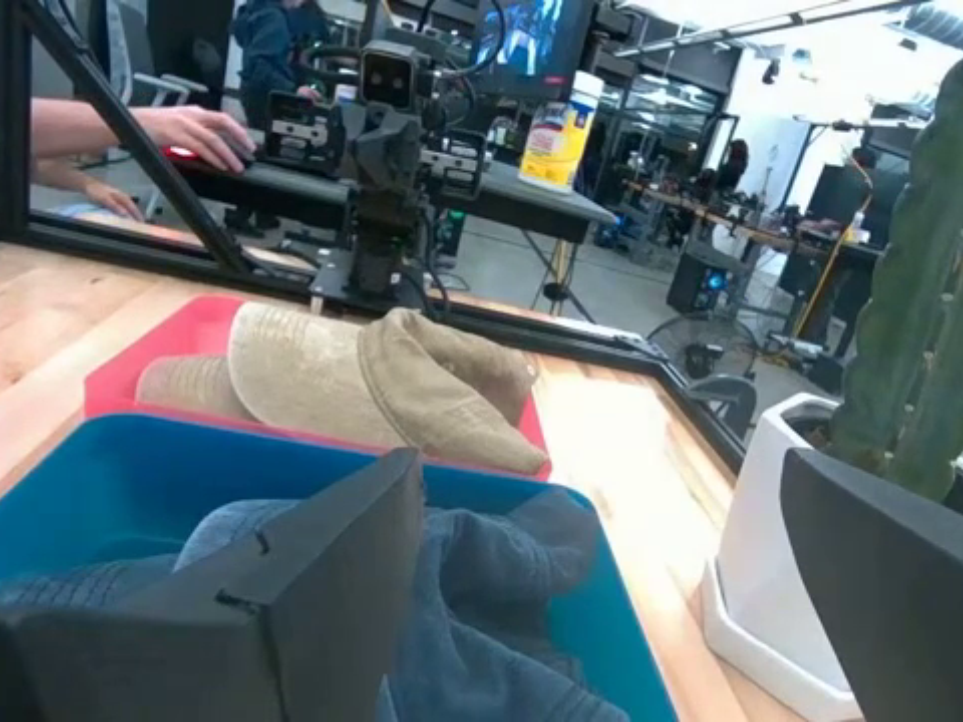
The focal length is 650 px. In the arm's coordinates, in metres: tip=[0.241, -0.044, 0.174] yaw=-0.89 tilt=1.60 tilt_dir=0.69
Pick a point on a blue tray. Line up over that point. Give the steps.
Blue tray: pixel (113, 502)
Where the gripper would land: below the image
Offset right in the image ≈ -0.186 m
Offset up in the image ≈ 0.184 m
Image right, in the arm's axes = (cos(yaw), sin(yaw)) = (cos(-0.89), sin(-0.89)) = (0.629, -0.777)
Image up, in the arm's axes = (-sin(yaw), cos(yaw)) = (0.777, 0.629)
Move = offset right · image right + offset up · image up = -0.186 · (0.629, -0.777) + 0.184 · (0.777, 0.629) = (0.026, 0.260) m
Target = tip + move = (0.241, -0.044) + (0.026, 0.260) = (0.267, 0.216) m
Length of the move = √(0.026² + 0.260²) = 0.261 m
Lined up before moving (within 0.02 m)? 0.261 ≥ 0.02, so no
